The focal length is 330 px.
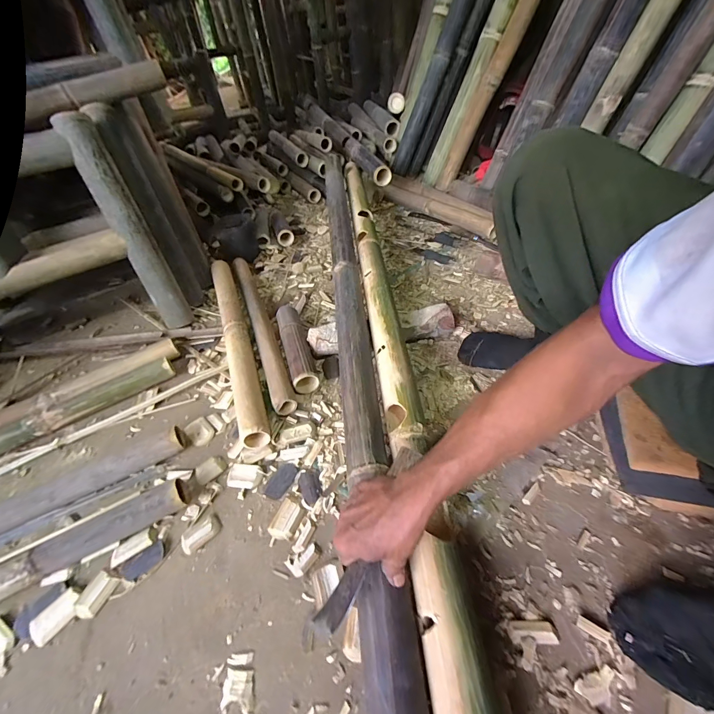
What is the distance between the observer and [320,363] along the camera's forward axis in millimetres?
769

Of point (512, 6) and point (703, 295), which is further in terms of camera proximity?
point (512, 6)

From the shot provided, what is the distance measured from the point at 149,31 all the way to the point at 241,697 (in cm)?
278.7

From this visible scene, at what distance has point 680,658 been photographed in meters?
0.37

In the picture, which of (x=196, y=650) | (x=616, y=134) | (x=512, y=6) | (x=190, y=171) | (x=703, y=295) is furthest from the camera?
(x=190, y=171)

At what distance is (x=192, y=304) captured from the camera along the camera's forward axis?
94.6cm

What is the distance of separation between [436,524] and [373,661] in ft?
0.57

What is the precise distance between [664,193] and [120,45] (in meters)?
1.34

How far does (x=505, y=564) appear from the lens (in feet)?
1.56

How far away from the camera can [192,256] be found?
3.104ft

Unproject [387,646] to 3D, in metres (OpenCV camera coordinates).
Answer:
(0.033, 0.312, 0.359)

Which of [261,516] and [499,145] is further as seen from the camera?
[499,145]

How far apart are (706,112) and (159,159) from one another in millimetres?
1417

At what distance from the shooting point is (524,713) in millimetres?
376

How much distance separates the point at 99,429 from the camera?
0.70 meters

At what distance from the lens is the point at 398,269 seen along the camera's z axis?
3.334ft

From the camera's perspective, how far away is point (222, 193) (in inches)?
47.46

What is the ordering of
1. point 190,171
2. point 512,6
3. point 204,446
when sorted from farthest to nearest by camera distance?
1. point 190,171
2. point 512,6
3. point 204,446

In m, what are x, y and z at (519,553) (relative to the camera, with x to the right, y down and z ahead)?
(0.235, 0.285, 0.483)

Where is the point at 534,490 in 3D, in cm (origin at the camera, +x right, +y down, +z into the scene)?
(28.7, 21.6, 53.9)

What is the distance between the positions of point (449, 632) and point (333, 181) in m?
1.13

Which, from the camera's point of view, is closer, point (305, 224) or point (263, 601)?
point (263, 601)

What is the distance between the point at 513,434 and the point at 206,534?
1.616 feet
